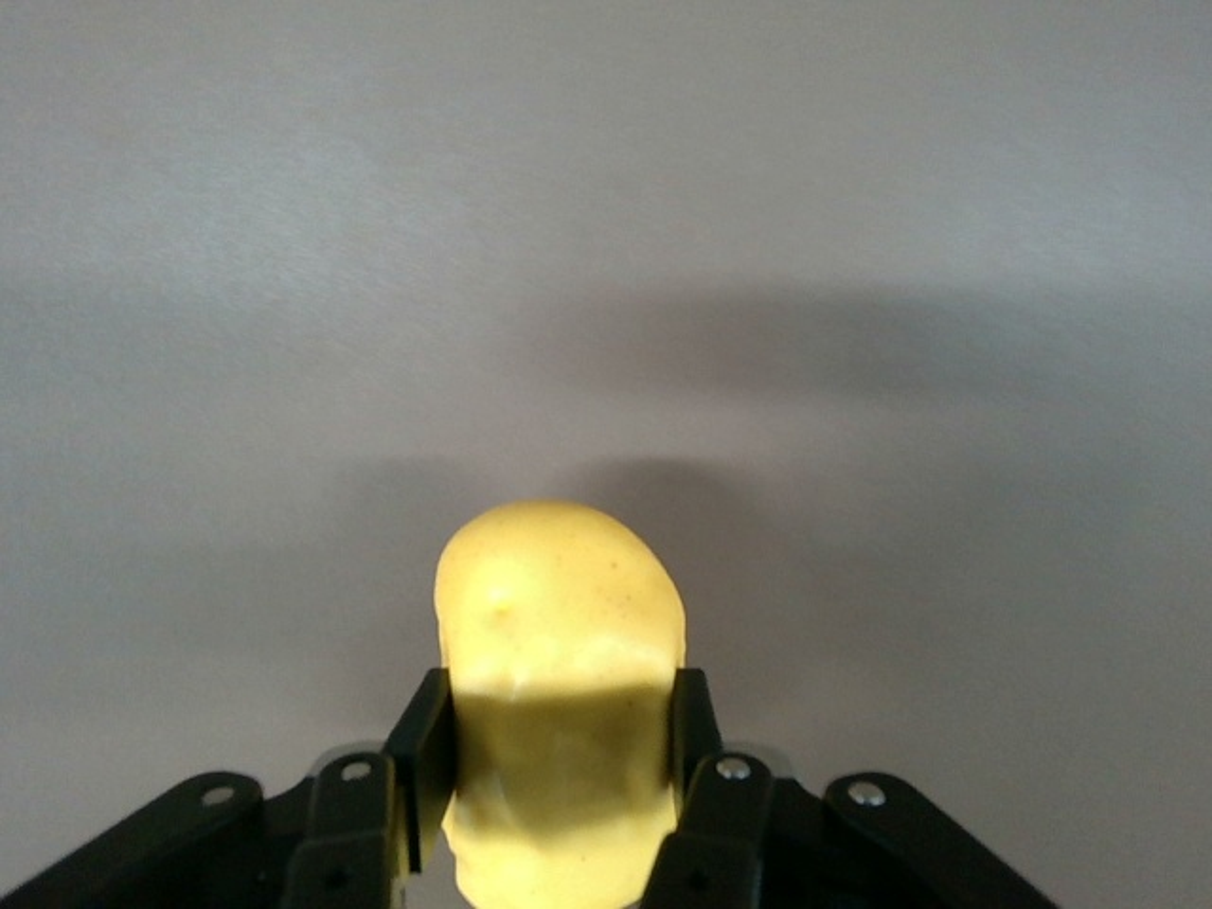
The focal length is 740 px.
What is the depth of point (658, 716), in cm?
14.2
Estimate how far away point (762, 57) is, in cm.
20.2
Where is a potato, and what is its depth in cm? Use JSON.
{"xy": [561, 620], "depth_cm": 13.7}
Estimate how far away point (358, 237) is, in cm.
21.4
